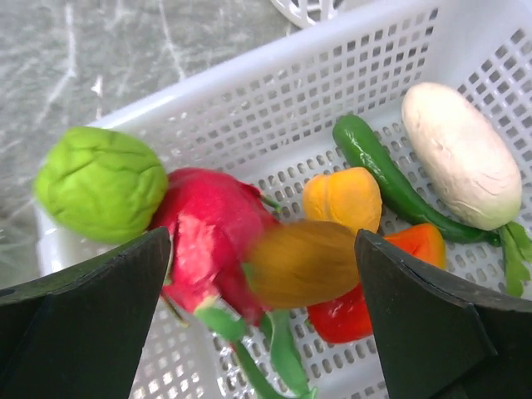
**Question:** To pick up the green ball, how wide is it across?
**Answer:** About 6.2 cm

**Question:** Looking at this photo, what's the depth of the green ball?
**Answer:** About 17.0 cm

